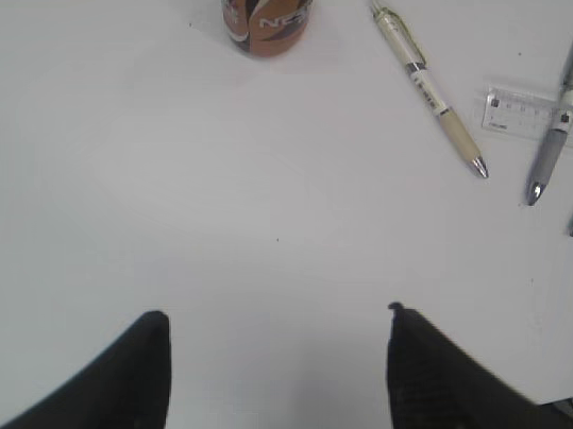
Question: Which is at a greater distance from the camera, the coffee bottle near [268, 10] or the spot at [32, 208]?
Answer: spot at [32, 208]

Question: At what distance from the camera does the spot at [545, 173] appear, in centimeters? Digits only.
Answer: 36.8

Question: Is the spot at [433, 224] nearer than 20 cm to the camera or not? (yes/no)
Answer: no

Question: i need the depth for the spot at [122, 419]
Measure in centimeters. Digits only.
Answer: 8.7

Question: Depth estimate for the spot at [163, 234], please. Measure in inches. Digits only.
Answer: 14.0

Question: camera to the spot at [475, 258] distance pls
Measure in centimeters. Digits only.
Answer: 37.1

